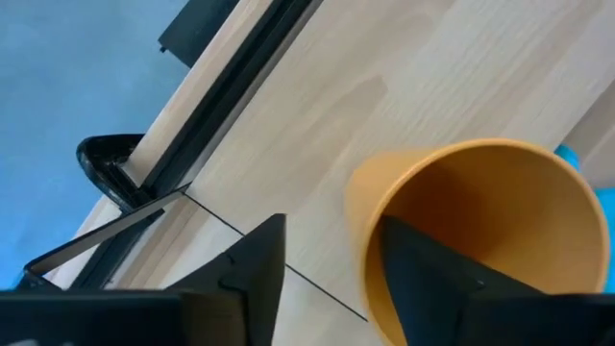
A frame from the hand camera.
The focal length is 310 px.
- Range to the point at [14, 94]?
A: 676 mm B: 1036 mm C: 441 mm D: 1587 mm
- B: 1036 mm
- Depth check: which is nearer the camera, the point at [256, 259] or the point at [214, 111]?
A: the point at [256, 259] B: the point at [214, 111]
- A: the point at [256, 259]
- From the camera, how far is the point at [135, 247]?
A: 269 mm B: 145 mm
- A: 269 mm
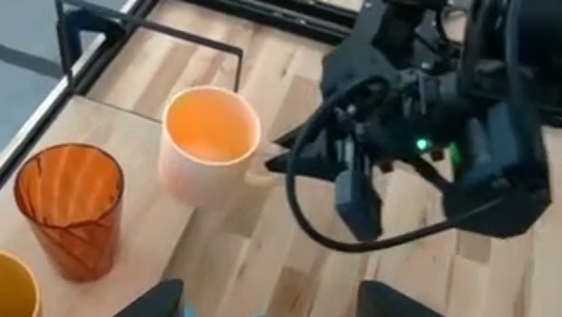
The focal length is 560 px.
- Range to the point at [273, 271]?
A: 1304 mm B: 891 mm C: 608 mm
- C: 608 mm
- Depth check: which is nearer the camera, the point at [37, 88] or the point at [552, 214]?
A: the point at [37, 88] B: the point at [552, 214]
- B: the point at [552, 214]
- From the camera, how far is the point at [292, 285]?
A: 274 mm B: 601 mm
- B: 601 mm
